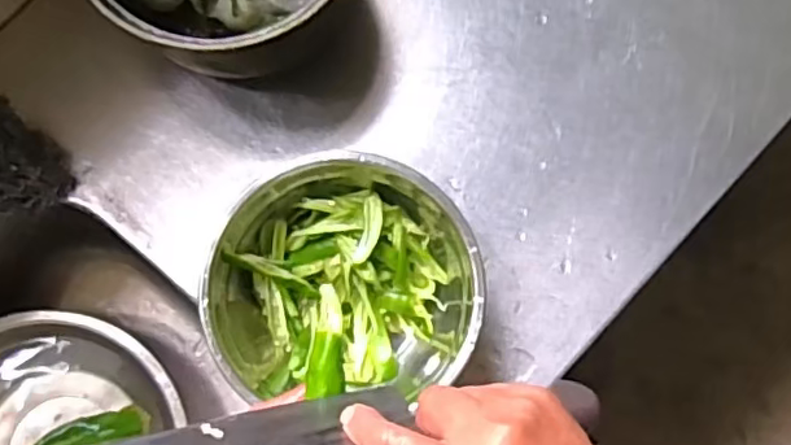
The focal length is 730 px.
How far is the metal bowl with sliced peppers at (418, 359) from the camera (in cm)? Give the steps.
Opposite edges: (200, 288), (487, 290)
Actual size ≈ 21.5 cm
Apparent size = √((487 − 200)² + (290 − 288)²) = 287 px
Distance = focal length × actual size / apparent size = 730 × 21.5 / 287 = 54.7 cm
